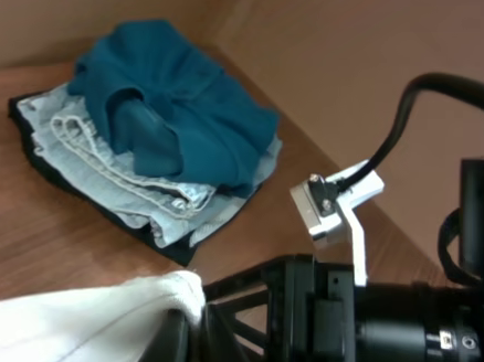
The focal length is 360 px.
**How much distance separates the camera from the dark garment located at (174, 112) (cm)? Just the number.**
36.3

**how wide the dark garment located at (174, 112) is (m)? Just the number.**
0.223

